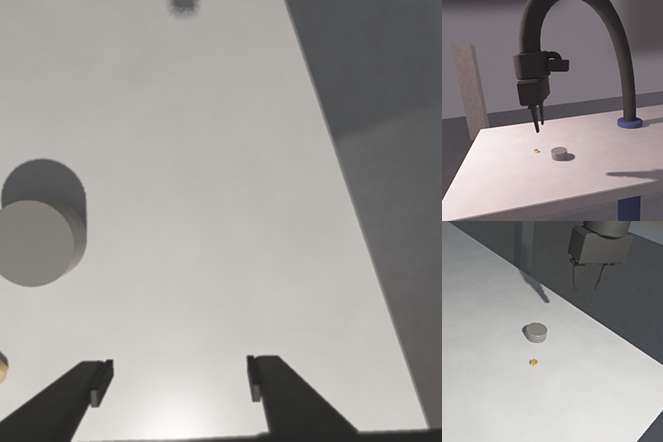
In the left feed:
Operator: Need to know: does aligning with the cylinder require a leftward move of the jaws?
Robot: Yep.
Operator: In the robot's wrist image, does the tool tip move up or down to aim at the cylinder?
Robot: Up.
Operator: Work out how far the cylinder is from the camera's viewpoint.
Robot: 222 millimeters.
